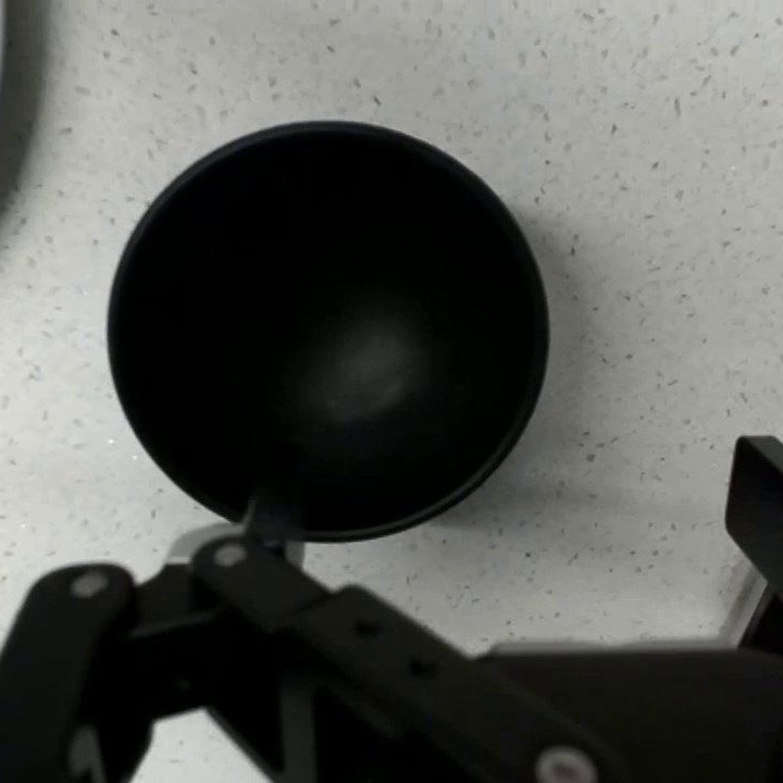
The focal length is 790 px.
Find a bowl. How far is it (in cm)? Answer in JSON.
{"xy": [328, 326], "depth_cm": 25.9}
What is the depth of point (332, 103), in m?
0.255
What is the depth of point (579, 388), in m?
0.296
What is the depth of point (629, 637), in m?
0.338
